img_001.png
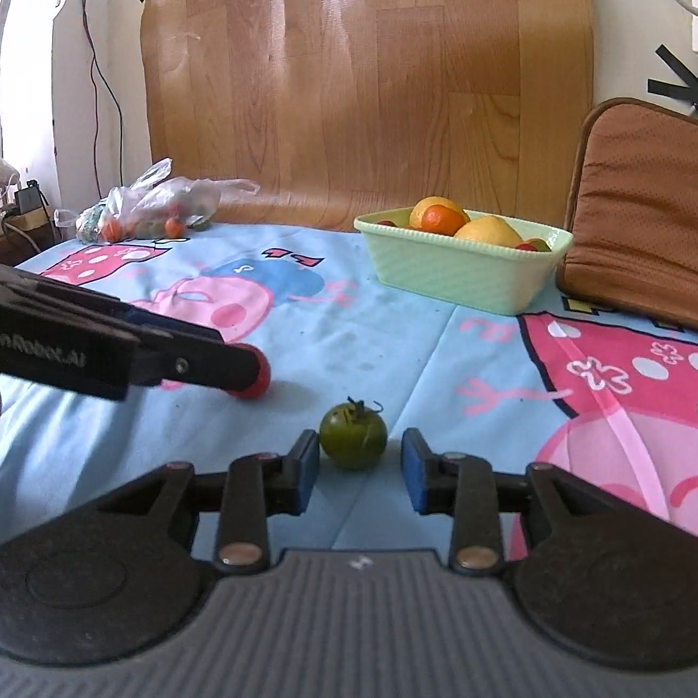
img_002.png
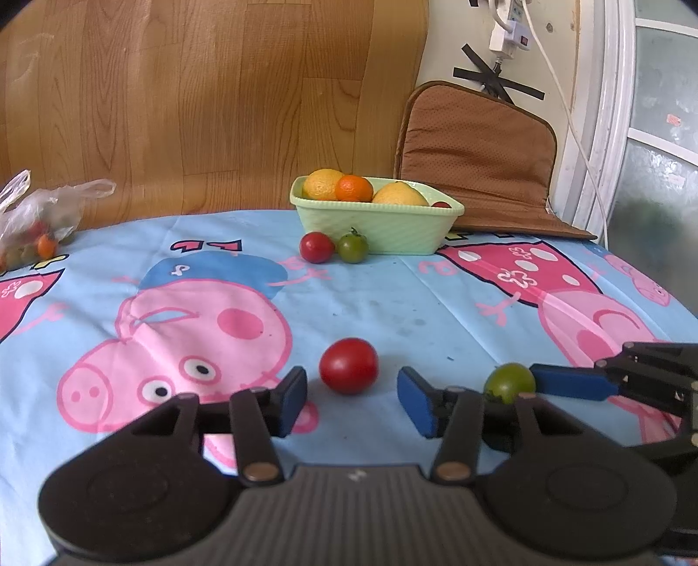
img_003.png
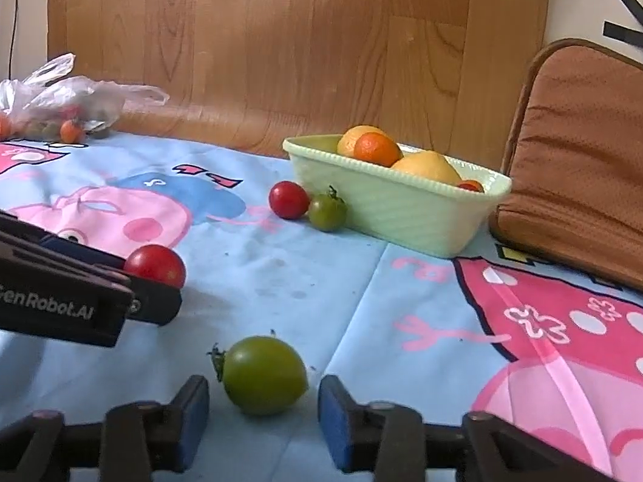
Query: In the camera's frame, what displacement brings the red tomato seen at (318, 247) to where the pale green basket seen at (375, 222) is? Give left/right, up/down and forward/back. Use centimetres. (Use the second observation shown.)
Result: right 5.0, up 2.5 and forward 1.3
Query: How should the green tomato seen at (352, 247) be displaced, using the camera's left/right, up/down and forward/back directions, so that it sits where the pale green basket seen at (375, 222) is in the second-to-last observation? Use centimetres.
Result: right 2.1, up 2.4 and forward 0.6
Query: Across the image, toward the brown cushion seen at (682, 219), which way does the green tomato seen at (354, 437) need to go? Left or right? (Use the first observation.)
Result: right
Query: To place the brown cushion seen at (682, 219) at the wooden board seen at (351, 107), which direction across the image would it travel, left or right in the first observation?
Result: left
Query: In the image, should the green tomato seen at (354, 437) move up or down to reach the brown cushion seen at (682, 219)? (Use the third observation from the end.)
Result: up
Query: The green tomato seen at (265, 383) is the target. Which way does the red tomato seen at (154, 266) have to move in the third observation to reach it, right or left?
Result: right
